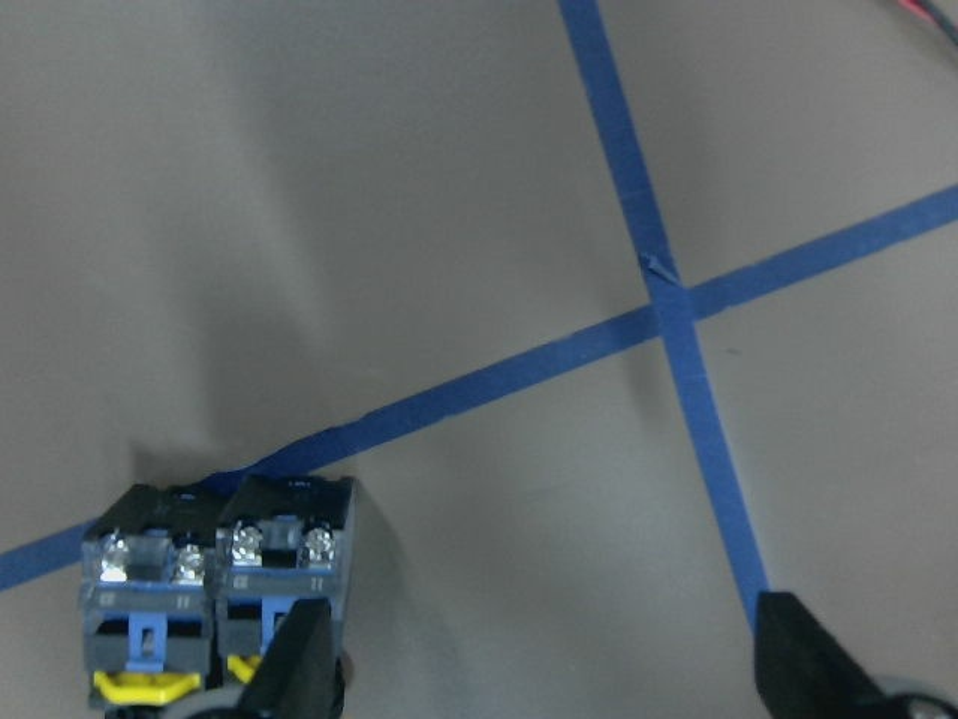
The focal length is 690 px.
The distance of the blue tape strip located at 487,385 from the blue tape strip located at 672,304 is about 6 centimetres.
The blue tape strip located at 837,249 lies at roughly 20 centimetres from the camera.
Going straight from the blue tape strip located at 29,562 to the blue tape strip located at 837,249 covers 25 centimetres.
